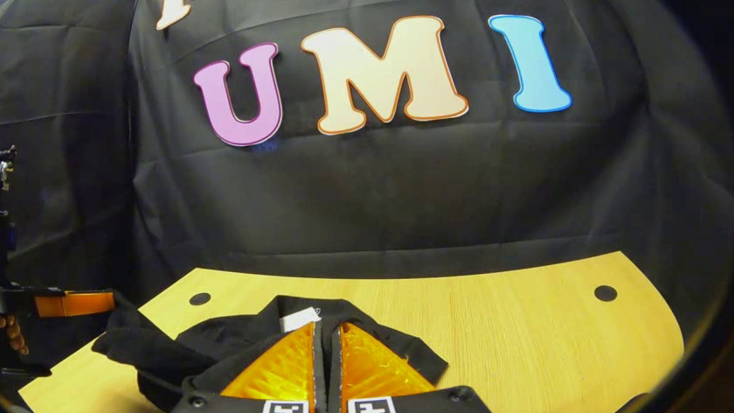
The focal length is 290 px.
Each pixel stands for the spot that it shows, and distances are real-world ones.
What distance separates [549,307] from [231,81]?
928mm

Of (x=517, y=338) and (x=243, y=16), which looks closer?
(x=517, y=338)

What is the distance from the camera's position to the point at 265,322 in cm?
42.9

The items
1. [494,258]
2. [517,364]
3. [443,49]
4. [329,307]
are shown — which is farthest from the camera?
[494,258]

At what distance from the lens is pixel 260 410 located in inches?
2.17

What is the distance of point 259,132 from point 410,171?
40.3 cm

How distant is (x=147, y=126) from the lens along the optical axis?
2.484 feet

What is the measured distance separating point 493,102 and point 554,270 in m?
0.42

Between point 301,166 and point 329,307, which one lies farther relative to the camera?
point 301,166

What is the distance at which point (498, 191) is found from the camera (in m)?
0.64

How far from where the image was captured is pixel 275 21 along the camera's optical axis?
0.61 metres

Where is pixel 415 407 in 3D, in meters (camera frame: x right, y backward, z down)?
(0.017, -0.061, 0.062)

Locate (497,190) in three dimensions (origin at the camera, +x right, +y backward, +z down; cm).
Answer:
(31.5, -64.0, -4.7)

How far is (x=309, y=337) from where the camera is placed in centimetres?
11.4

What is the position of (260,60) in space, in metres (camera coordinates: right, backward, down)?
(-0.263, -0.644, -0.450)

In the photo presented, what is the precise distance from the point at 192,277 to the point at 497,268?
78.9 cm

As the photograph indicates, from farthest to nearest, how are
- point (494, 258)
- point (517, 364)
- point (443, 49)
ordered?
point (494, 258), point (443, 49), point (517, 364)

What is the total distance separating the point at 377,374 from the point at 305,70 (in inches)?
28.71

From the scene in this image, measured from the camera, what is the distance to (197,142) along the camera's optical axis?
735 mm

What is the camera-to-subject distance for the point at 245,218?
2.536 feet

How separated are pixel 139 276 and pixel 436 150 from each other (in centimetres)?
106.2

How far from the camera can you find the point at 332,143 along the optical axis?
0.68 metres
